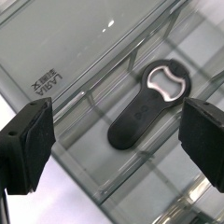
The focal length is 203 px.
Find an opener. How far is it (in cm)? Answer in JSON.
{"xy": [149, 105], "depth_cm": 17.6}
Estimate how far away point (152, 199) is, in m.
0.174
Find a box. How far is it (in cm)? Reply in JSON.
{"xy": [206, 61], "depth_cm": 19.4}
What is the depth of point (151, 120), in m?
0.174
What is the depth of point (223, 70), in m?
0.192
